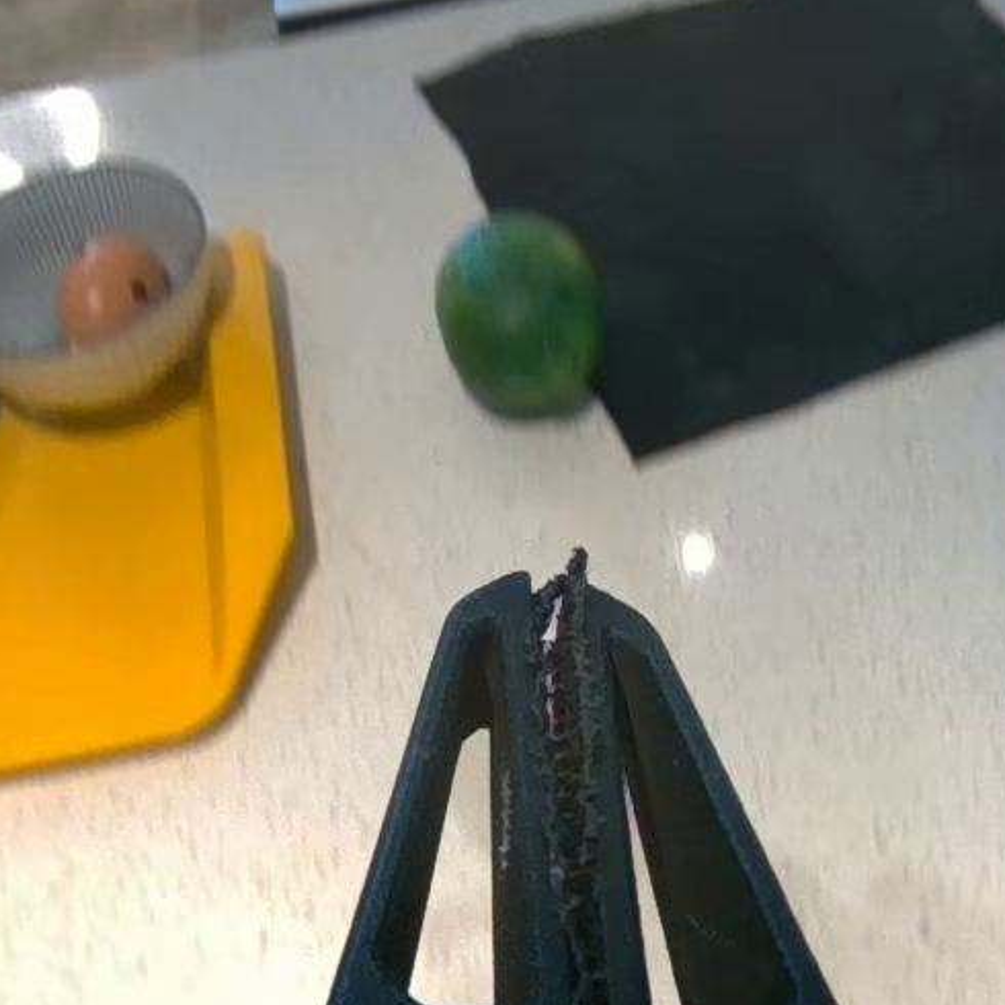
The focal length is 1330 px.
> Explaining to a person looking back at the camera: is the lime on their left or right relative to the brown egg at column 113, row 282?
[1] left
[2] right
1
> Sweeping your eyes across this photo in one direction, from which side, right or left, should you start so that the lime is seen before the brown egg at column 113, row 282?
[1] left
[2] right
2
